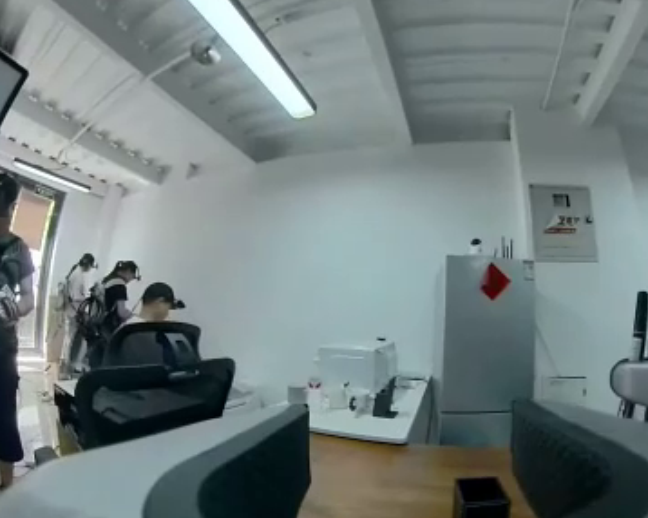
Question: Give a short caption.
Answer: Office with a grey fridge and people

Question: Report the depth value at the point at (343, 113).
Answer: About 2.23 m.

Question: Please report the distance between the lens and the point at (482, 515).
Answer: About 0.28 m.

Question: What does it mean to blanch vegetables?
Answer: Boil briefly, then cool in ice water

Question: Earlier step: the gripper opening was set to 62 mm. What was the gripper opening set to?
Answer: The gripper opening was set to 62 mm.

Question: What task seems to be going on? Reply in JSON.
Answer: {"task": "unclear", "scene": "people standing and sitting in an office, with no object being held by the gripper"}

Question: The point at (435, 355) — depth?
Answer: About 1.55 m.

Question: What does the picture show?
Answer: A white-walled office with several people in dark caps on the left, black office chairs, a grey fridge and a white table with small items on it.

Question: What depth would a depth sensor at the camera report for the point at (375, 274)?
Answer: About 2.05 m.

